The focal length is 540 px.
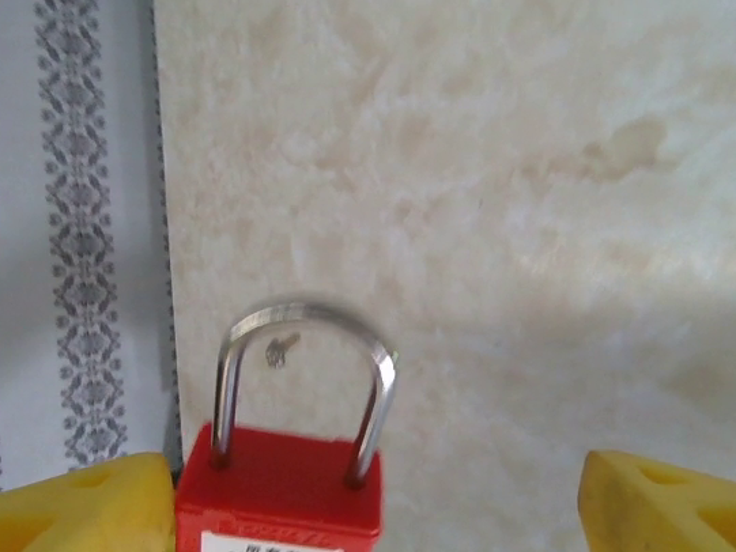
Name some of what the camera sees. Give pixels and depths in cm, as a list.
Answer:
- shackle (304, 354): 45.6 cm
- padlock (276, 517): 9.5 cm

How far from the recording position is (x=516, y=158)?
303 mm

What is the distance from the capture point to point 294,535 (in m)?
0.10

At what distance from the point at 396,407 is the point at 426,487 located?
0.189 feet

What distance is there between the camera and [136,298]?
0.68 metres

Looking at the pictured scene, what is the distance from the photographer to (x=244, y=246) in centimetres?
51.2

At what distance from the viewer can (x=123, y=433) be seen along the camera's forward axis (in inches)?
26.30

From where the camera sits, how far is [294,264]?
45.8 cm

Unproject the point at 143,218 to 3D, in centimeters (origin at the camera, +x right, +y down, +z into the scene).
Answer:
(-29.0, -7.5, 69.2)

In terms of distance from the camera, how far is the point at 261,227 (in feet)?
1.60

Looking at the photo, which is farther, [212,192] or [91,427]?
[91,427]

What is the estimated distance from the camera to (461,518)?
0.35 meters

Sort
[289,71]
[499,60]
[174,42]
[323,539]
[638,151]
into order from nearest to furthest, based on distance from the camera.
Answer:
[323,539]
[638,151]
[499,60]
[289,71]
[174,42]

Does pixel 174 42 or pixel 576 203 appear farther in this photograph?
pixel 174 42

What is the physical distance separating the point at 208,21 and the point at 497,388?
0.45 m

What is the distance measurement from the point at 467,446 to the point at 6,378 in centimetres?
52.0

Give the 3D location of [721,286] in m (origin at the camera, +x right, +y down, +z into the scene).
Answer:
(0.158, 0.005, 0.235)
